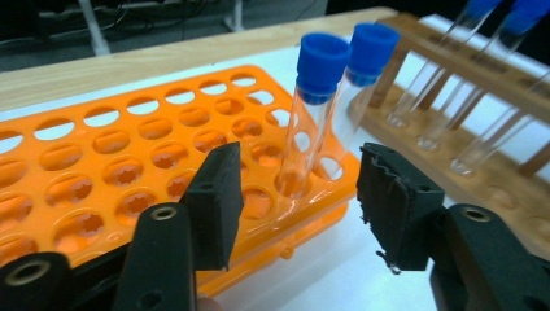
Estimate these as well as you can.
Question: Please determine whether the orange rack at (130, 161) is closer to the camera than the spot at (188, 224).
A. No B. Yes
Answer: A. No

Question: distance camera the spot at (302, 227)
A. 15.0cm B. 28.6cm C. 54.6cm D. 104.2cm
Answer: A. 15.0cm

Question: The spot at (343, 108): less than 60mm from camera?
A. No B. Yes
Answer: A. No

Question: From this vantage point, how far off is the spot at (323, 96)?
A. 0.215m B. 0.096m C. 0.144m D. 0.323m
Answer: B. 0.096m

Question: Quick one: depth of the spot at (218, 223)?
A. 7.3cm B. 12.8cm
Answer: A. 7.3cm

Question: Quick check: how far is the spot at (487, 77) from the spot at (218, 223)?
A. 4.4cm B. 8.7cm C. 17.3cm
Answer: C. 17.3cm

